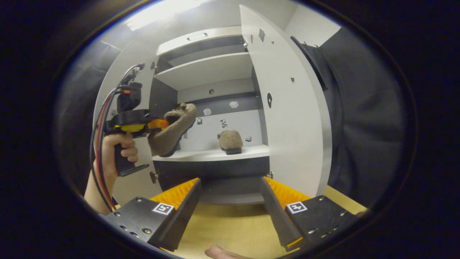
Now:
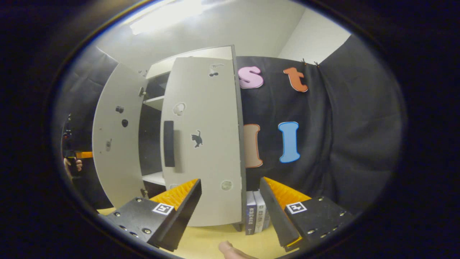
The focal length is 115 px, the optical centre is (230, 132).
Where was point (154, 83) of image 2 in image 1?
[164, 59]
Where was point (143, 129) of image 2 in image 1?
[154, 103]
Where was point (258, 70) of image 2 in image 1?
hidden
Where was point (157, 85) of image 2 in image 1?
[166, 61]
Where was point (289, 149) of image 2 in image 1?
hidden
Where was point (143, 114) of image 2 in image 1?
[154, 88]
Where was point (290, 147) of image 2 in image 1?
hidden
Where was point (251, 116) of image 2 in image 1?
hidden
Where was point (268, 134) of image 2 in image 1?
hidden
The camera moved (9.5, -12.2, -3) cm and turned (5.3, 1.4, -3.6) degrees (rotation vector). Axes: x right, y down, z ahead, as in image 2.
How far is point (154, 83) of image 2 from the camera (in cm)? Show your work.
Match in image 1: (164, 59)
Lens distortion: too large to triangulate
Depth by eye ≈ 54.6 cm
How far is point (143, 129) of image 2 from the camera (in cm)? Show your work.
Match in image 1: (154, 103)
Lens distortion: too large to triangulate
Depth by eye ≈ 48.9 cm
